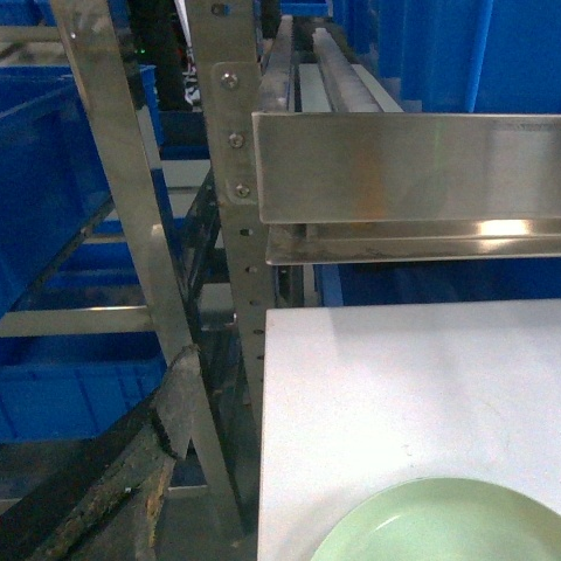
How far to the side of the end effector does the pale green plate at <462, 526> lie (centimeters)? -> right by 6.0
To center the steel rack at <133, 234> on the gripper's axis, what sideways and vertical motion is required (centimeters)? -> left by 19.5, then down by 10.3
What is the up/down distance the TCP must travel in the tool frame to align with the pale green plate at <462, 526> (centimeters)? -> down by 18.5
